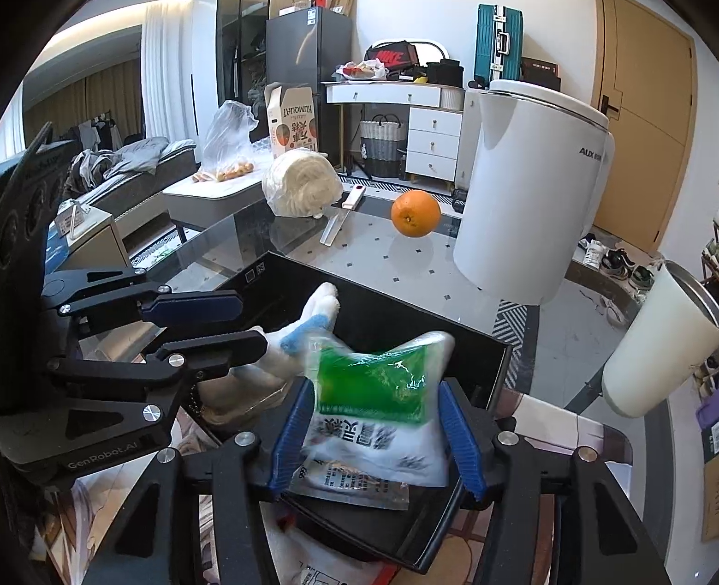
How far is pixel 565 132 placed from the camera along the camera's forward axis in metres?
0.161

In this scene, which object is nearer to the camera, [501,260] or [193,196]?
[501,260]

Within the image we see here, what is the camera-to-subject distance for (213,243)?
379 millimetres

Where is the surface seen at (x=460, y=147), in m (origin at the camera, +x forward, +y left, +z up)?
(1.528, -0.612, 0.921)

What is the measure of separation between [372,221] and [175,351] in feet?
1.147

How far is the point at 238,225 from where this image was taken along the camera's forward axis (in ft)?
1.374

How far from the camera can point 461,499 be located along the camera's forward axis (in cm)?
7.6

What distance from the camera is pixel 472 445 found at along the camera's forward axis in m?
0.070

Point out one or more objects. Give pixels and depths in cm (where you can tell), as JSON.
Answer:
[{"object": "large white appliance", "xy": [533, 188], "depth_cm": 20.6}, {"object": "white tumbler", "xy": [663, 345]}, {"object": "knife", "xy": [340, 220], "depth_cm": 40.6}, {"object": "plush toy", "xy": [316, 307], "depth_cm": 16.0}, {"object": "black box", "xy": [502, 358], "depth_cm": 13.5}]

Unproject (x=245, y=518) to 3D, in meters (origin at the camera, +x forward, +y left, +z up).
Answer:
(0.043, 0.026, -0.048)

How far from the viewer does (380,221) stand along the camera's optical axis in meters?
0.412

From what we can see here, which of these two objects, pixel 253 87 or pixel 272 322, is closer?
pixel 272 322

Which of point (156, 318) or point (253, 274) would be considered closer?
point (156, 318)

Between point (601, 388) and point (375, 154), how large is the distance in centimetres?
206.1

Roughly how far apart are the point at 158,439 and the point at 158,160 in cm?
188.7

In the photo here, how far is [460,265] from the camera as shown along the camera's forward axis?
0.319 meters

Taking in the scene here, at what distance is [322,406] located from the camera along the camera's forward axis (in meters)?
0.117

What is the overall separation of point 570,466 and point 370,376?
3.35 inches
